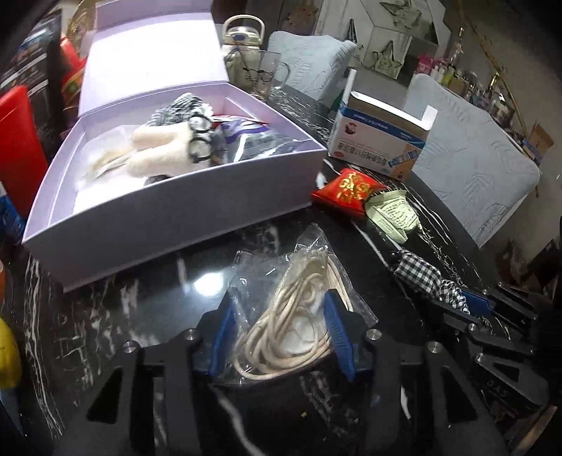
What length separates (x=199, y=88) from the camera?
23.3cm

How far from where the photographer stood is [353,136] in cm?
23.1

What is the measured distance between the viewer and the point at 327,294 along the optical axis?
0.11 metres

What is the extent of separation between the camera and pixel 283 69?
1.911 feet

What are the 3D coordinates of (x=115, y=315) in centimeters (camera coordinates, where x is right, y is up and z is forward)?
(-10.4, -5.0, 10.1)

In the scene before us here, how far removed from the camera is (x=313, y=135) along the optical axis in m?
0.29

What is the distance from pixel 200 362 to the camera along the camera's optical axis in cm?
6.3

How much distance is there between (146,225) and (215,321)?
0.07 meters

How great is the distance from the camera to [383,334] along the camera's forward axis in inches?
2.90

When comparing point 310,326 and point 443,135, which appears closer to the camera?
point 310,326

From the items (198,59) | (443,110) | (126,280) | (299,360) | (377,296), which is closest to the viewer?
(299,360)

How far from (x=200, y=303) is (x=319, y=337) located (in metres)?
0.07

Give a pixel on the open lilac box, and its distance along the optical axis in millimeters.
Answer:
(168, 207), 110 millimeters

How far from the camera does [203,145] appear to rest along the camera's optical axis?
5.22 inches

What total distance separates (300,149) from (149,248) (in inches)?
5.03

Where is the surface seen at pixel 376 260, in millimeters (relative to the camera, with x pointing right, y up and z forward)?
(80, -20, 166)

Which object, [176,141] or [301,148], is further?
[301,148]

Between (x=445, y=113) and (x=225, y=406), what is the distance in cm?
70.0
